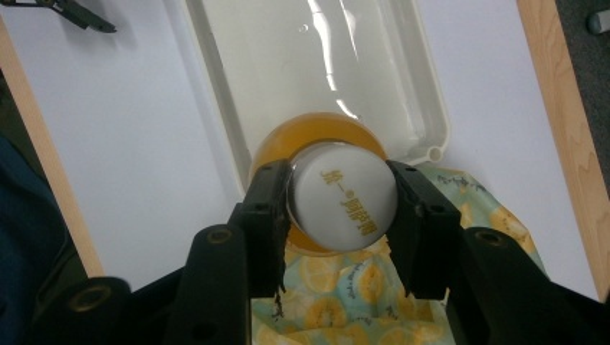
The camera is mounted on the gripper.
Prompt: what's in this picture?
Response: a black gripper is holding an orange container with a white lid above a white tray and a cloth printed with lemons on a table.

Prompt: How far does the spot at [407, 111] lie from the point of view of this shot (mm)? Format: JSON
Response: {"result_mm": 328}

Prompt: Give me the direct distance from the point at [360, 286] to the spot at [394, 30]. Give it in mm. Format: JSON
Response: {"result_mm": 268}

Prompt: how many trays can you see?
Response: there's one tray.

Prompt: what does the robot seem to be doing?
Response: gripping a bottle or jar by its lid

